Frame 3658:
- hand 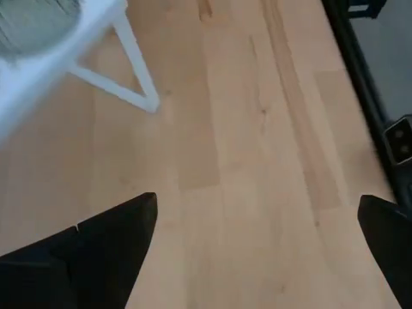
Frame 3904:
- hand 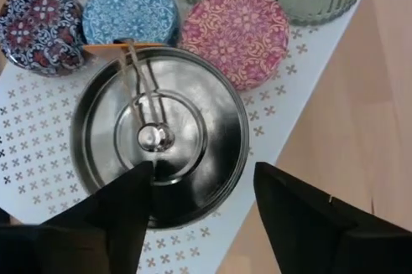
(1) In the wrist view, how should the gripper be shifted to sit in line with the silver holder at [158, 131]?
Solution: 18 millimeters to the left and 16 millimeters up
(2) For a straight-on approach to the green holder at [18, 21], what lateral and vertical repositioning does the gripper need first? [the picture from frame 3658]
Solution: 135 millimeters to the left and 75 millimeters up
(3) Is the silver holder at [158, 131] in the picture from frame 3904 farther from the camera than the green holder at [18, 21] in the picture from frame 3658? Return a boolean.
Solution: false
